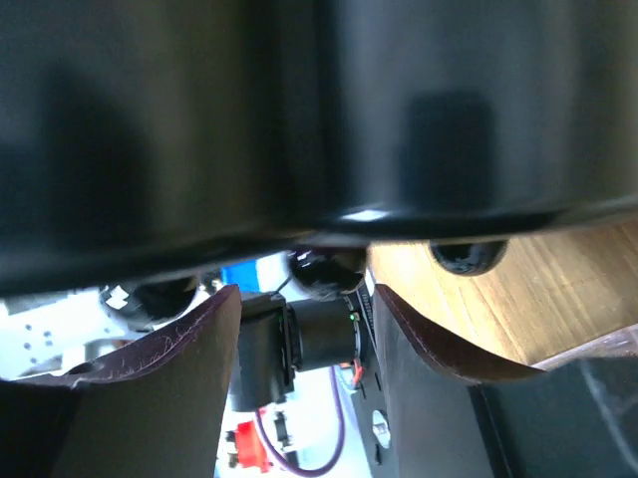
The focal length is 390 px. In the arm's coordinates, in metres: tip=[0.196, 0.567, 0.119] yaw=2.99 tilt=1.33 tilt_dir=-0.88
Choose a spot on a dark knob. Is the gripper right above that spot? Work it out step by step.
Dark knob: pixel (324, 271)
Spot straight below the gripper: (511, 270)
Gap right in the image ≈ 0.013 m (measured in the arm's xy plane; from this camera angle, the point appears left of the landing spot)
Gap up in the image ≈ 0.011 m
Image right, in the arm's axes = (cos(yaw), sin(yaw)) = (cos(2.99), sin(2.99)) = (-0.989, 0.151)
Image up, in the arm's axes = (-sin(yaw), cos(yaw)) = (-0.151, -0.989)
Move = gap right × image right + gap up × image up = 0.013 × (-0.989, 0.151) + 0.011 × (-0.151, -0.989) = (-0.015, -0.009) m
Target = tip + move = (0.196, 0.567) + (-0.015, -0.009) = (0.181, 0.558) m
Length of the move = √((-0.015)² + (-0.009)²) = 0.017 m
Lined up (within 0.02 m)? 0.017 < 0.02, so yes
